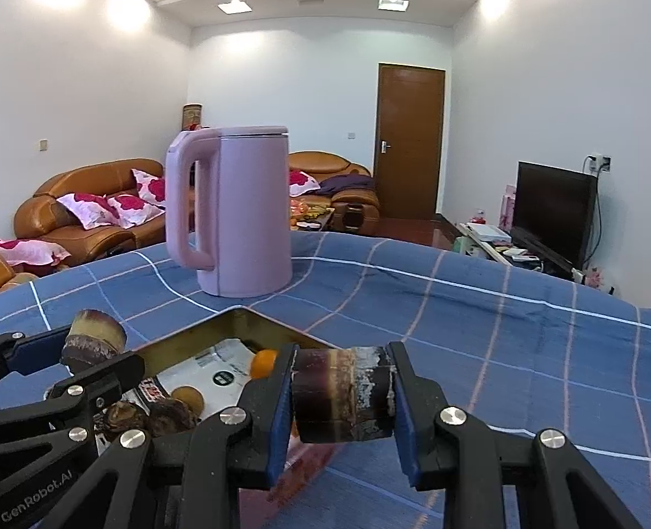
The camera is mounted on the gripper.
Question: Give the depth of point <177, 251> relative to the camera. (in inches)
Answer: It's about 13.9 inches away.

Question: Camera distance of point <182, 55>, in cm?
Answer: Point <182, 55> sits about 364.6 centimetres away.

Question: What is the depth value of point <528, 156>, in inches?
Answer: Roughly 76.7 inches.

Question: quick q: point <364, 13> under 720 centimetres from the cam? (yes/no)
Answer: Yes.

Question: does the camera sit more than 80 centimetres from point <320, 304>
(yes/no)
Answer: No.

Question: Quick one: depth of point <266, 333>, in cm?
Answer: The depth is 29.0 centimetres.

